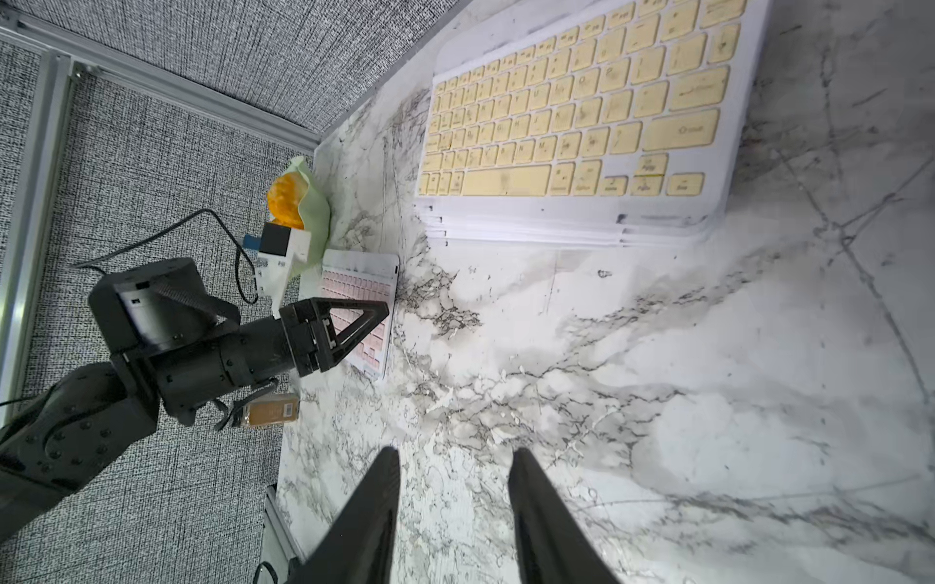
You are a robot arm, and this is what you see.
Input: Is the single pink keypad at <364, 288> leftward or rightward of the gripper?
Output: left
Input: If the end effector travels 600 mm straight along where it's pointed, does it stop short of the single pink keypad at <364, 288>?
Output: no
